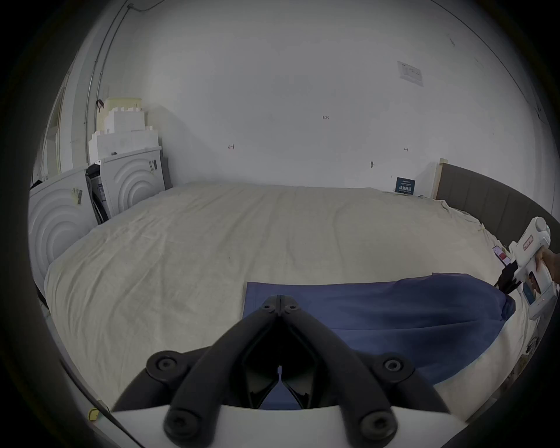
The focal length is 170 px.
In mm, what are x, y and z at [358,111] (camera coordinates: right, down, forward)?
(505, -736, 833)

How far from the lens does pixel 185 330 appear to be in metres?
0.20

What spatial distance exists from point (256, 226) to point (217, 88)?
1114mm

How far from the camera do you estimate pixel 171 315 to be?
215 mm

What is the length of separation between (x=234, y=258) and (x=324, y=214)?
0.37 meters

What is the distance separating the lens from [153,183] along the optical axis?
981mm

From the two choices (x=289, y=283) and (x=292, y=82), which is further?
(x=292, y=82)

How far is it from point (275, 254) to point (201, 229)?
0.26 meters

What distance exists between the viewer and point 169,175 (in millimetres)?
1207

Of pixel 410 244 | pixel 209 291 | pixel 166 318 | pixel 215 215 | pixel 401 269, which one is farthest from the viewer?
pixel 215 215

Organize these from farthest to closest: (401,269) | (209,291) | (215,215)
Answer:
1. (215,215)
2. (401,269)
3. (209,291)

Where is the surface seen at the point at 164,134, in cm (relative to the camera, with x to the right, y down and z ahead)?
(-99.4, -76.9, 105.1)

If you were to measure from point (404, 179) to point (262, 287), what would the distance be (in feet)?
4.07

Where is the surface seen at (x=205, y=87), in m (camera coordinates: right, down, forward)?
(-0.558, -1.021, 0.861)

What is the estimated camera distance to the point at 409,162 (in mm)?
905

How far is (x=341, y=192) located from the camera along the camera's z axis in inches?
34.40

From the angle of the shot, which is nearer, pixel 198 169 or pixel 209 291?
pixel 209 291

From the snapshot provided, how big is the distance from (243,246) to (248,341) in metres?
0.35

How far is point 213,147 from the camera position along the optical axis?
106.9 centimetres

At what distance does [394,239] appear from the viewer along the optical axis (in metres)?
0.43

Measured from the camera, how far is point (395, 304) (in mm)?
231

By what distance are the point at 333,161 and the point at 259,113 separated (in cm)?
59.1

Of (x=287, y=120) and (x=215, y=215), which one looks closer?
(x=215, y=215)
